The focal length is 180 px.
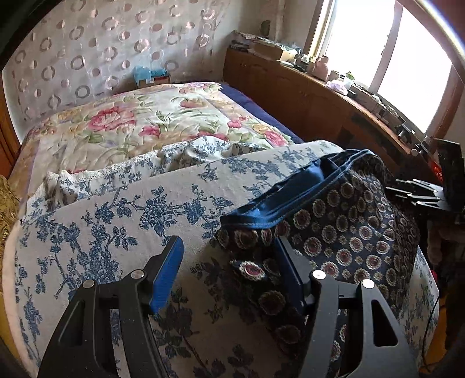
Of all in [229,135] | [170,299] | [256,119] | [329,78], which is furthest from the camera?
[329,78]

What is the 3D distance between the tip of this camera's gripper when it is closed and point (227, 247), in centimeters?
0.3

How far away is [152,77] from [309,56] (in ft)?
4.814

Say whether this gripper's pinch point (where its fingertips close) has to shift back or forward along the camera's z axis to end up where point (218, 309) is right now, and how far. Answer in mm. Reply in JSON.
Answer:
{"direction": "back", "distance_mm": 25}

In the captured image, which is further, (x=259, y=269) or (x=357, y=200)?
(x=357, y=200)

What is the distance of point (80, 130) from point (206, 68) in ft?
4.960

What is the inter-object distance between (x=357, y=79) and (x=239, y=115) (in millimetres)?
1252

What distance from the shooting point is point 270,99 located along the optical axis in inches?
54.35

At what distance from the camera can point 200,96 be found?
91.7 cm

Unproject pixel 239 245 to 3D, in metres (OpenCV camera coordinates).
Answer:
(0.008, 0.034, 0.124)

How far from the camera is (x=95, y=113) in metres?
0.684

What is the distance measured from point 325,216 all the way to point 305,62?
5.749ft

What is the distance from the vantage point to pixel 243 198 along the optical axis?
171mm

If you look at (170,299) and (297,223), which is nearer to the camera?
(170,299)

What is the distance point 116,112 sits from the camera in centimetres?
71.0

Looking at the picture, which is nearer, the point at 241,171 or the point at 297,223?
the point at 297,223

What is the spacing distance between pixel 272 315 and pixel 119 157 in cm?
61.4

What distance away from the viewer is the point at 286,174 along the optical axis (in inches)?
8.06

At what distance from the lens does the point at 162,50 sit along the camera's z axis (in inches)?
46.71

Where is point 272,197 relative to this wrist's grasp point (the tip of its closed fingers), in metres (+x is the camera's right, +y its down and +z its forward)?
(0.037, -0.034, 0.013)

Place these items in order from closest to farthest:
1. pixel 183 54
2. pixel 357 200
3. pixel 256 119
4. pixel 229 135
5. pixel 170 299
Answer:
pixel 170 299 → pixel 357 200 → pixel 229 135 → pixel 256 119 → pixel 183 54

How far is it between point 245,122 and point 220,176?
2.330 feet

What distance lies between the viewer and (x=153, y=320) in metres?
0.092

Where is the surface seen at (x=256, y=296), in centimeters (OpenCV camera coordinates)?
(2.0, 6.9, 10.9)

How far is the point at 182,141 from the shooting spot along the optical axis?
62.3 centimetres

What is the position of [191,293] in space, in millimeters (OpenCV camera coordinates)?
(-25, 67, 110)

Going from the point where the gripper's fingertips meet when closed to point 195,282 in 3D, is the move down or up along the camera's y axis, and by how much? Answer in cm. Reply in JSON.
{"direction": "down", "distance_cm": 2.6}
